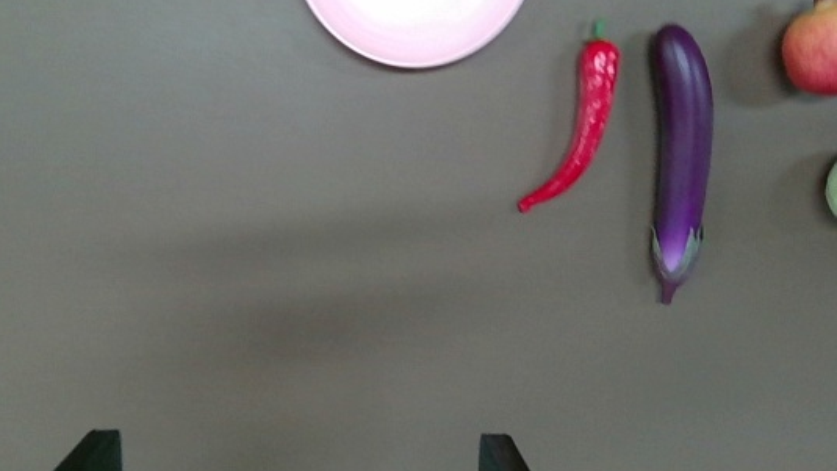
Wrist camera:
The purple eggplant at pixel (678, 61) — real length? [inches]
~9 in
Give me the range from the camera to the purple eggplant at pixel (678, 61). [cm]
~50 cm
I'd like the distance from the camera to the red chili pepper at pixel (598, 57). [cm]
~50 cm
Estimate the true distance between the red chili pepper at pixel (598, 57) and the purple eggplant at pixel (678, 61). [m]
~0.07 m
